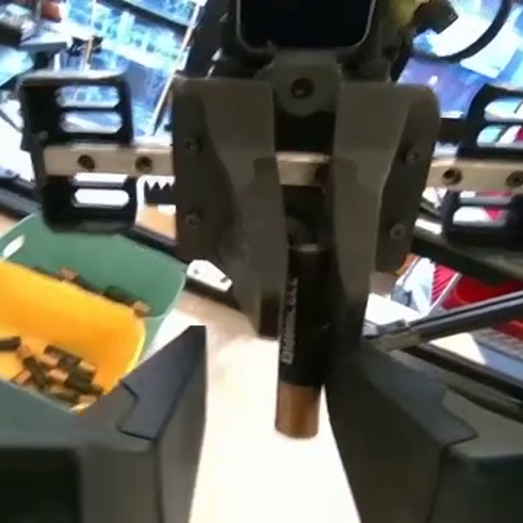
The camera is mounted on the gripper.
The axial distance from the jaws to the green tray at column 125, row 276 is 33.3 centimeters.
The gap between the jaw tips and the yellow tray at column 18, row 327 is about 31.8 centimeters.
Distance from the fingertips to the dark battery at column 299, row 342: 1.5 centimeters.
Laterally, the green tray at column 125, row 276 lies away from the gripper tips by 9.3 centimeters left.
